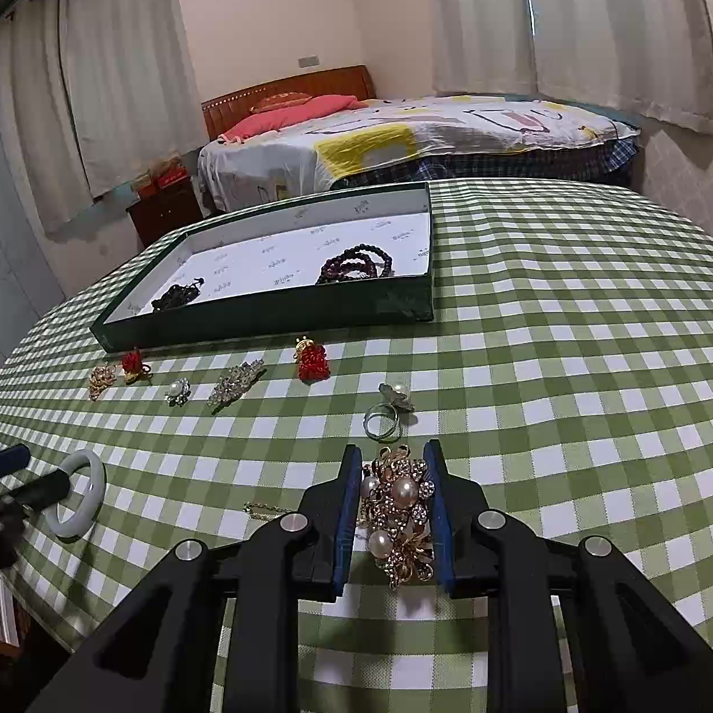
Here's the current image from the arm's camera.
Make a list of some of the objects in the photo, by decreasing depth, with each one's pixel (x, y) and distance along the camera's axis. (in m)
- red pillow: [286, 99]; 1.732 m
- red pillow: [254, 125]; 1.649 m
- bed: [382, 141]; 0.595 m
- dark bead bracelet: [177, 295]; 0.298 m
- dark bead bracelet: [339, 268]; 0.281 m
- green box: [124, 325]; 0.243 m
- gold brooch: [102, 377]; 0.239 m
- red beaded ornament: [133, 367]; 0.230 m
- red beaded ornament: [310, 357]; 0.203 m
- silver ring: [383, 409]; 0.180 m
- gold chain: [262, 512]; 0.145 m
- gold brooch: [396, 489]; 0.112 m

